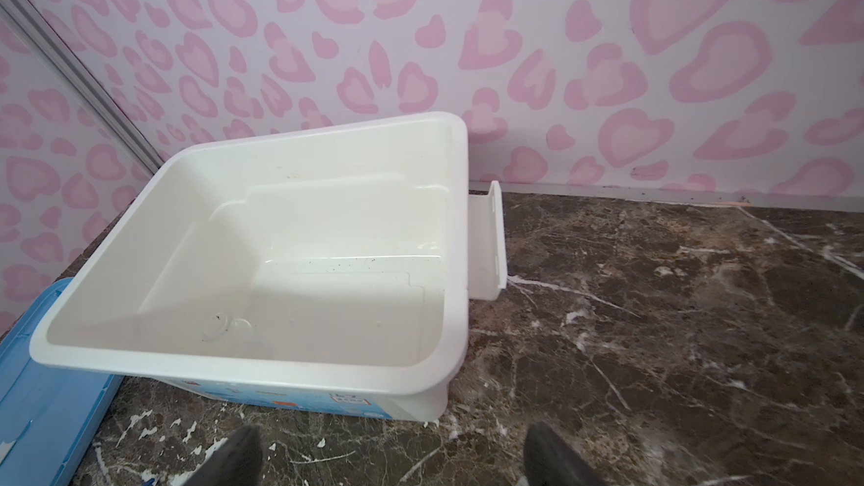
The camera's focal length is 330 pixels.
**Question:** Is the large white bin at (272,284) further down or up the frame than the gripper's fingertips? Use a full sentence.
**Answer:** In the frame, the large white bin at (272,284) appears further up.

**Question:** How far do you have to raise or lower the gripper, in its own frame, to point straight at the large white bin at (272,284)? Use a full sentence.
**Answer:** For the arm to point straight at the large white bin at (272,284), its up/down shift in the tool frame is 15.1 centimeters down.

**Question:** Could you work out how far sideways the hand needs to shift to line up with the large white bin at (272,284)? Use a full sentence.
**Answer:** Laterally, the large white bin at (272,284) lies away from the gripper tips by 15.5 centimeters to the left.

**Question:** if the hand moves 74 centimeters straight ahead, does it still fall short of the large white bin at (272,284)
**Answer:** No.

